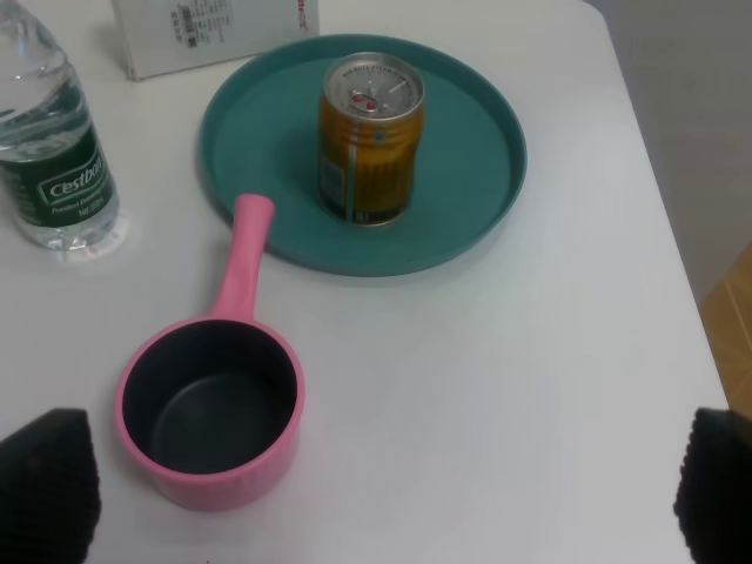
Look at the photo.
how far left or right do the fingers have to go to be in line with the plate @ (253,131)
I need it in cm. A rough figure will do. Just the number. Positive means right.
-9
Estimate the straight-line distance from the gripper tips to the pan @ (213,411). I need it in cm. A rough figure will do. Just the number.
28
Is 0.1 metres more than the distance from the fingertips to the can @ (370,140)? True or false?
false
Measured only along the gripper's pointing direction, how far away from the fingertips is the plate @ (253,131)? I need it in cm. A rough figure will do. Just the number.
42
